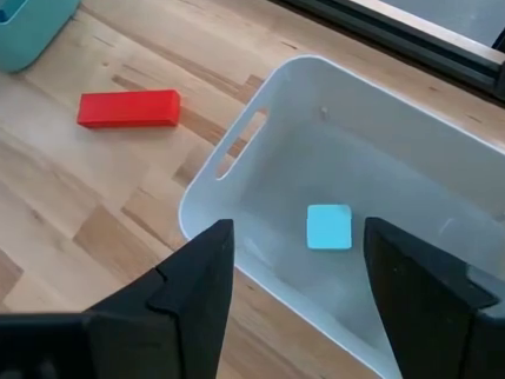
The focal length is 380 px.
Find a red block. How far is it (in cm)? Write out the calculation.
Pixel: (146, 108)
Endpoints: (78, 111), (180, 107)
Size in the image = sqrt((180 - 78)**2 + (111 - 107)**2) = 102 px
Real size ~ 9.4 cm
Depth = focal length * real size / size in the image = 380 * 9.4 / 102 = 35.0 cm
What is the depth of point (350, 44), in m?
0.329
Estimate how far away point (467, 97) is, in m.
0.299
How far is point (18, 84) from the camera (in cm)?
38.1
